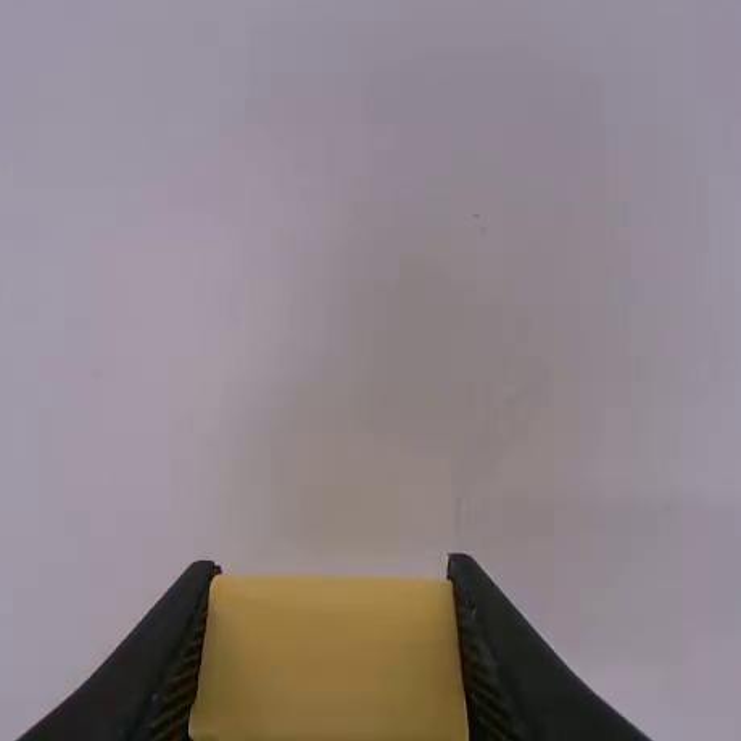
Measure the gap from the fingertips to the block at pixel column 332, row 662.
0.019 m.
